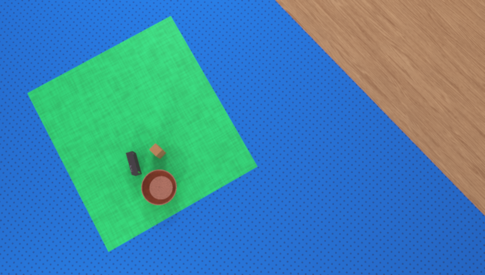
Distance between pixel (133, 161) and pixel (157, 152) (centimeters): 6.4 cm
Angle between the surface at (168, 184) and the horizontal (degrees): 1 degree
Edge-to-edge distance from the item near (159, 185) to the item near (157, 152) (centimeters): 2.8 cm
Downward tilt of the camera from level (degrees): 81 degrees
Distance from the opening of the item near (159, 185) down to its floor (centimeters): 2.7 cm
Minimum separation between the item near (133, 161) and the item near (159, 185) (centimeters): 1.7 cm
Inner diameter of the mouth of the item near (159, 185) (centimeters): 7.8 cm
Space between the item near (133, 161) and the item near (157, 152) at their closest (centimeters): 4.1 cm
